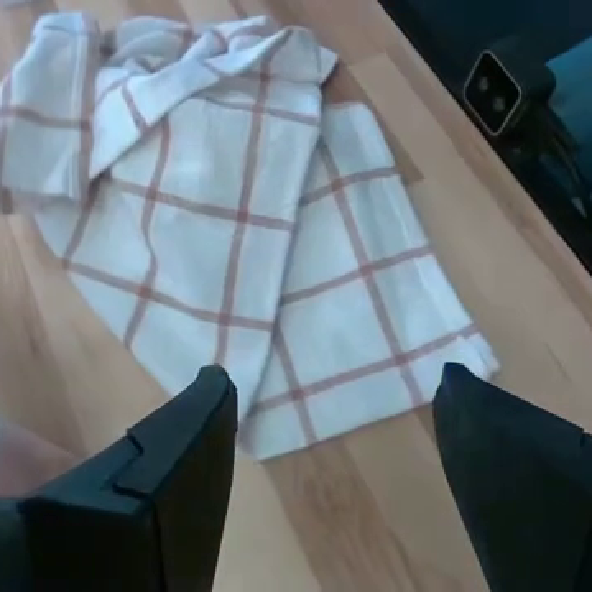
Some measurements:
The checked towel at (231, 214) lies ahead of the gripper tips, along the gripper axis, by twenty-six centimetres.
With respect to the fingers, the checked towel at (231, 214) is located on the left.
